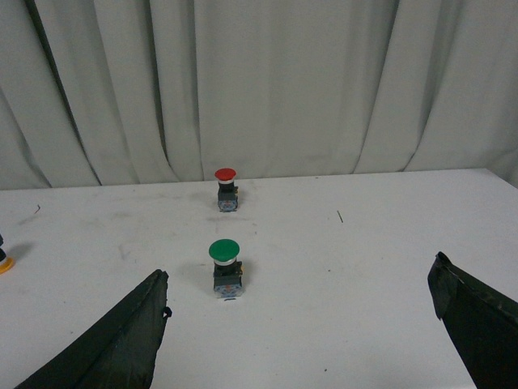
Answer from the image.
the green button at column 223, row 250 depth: 0.402 meters
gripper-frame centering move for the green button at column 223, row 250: 0.053 meters to the left and 0.188 meters down
